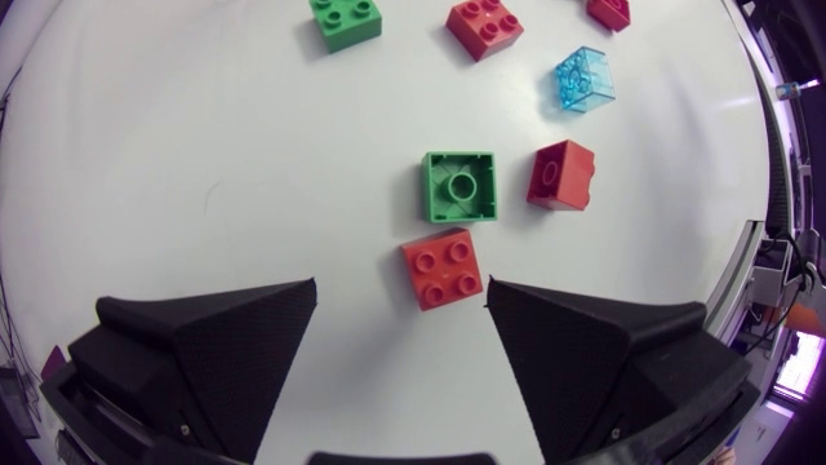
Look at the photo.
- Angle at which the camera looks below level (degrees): 82
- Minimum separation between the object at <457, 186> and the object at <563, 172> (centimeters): 2.5
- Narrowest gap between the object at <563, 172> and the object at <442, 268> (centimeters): 4.1
